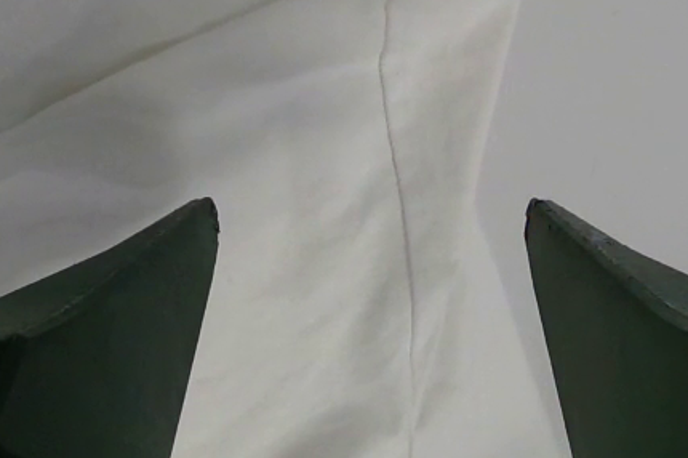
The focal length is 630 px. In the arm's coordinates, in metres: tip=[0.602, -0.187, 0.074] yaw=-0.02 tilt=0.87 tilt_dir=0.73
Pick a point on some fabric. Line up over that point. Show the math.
Fabric: pixel (288, 64)
Going straight down, the gripper lands at: (270, 160)
Error right in the picture ≈ 0.007 m
Error up in the picture ≈ 0.027 m
Picture right, in the arm's axes = (cos(yaw), sin(yaw)) = (cos(-0.02), sin(-0.02)) = (1.000, -0.020)
Picture up, in the arm's axes = (-sin(yaw), cos(yaw)) = (0.020, 1.000)
Move = error right * picture right + error up * picture up = 0.007 * (1.000, -0.020) + 0.027 * (0.020, 1.000) = (0.008, 0.027) m
Target = tip + move = (0.602, -0.187) + (0.008, 0.027) = (0.610, -0.160) m
Length of the move = sqrt(0.008^2 + 0.027^2) = 0.028 m
Lined up to begin with (within 0.02 m)? 0.028 >= 0.02, so no
